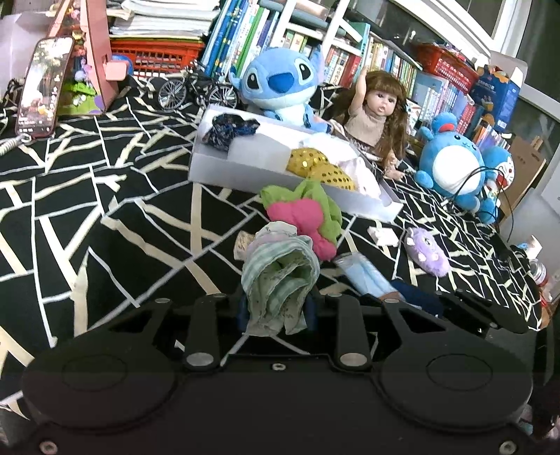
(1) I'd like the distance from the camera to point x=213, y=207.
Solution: 0.268 m
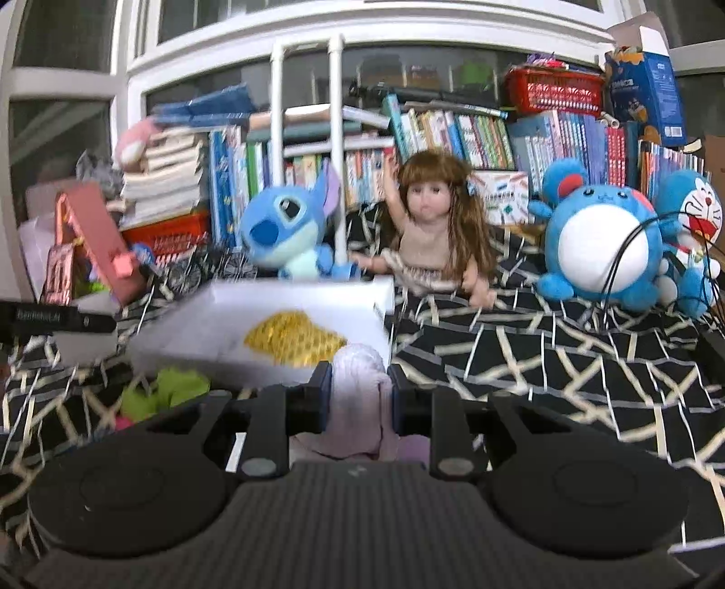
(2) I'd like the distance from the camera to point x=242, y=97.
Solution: 0.633 m
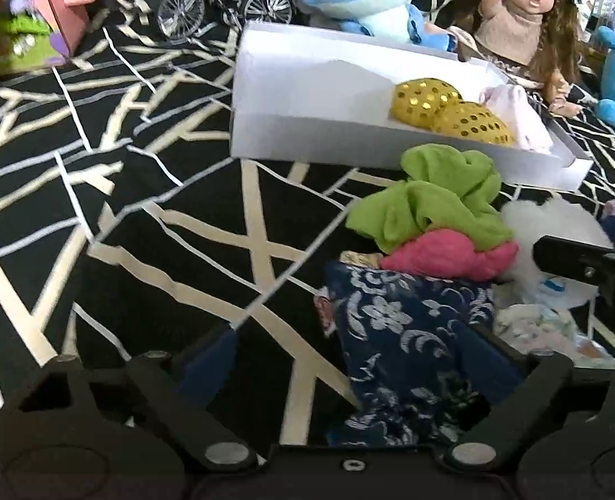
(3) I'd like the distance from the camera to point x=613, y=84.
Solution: 0.502 m
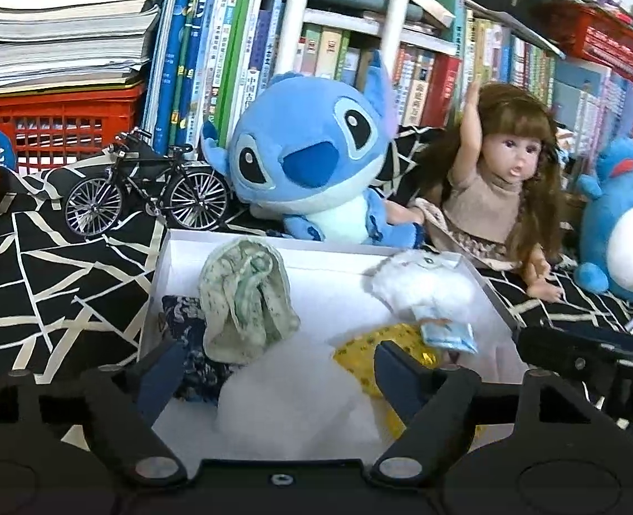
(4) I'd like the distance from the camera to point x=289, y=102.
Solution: 0.337 m
